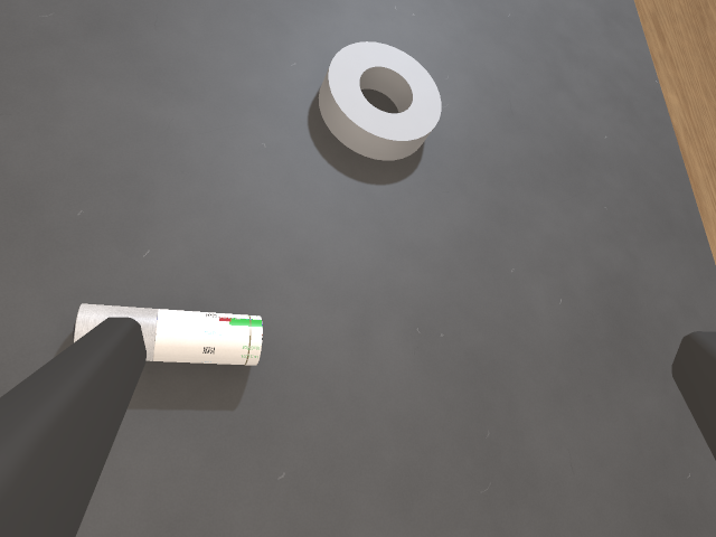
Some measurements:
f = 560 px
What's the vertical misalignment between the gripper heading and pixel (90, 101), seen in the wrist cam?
0.2 cm up
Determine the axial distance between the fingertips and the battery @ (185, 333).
8.6 cm
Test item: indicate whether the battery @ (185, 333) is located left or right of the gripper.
left
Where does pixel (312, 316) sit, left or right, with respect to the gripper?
left
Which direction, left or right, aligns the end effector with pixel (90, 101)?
left
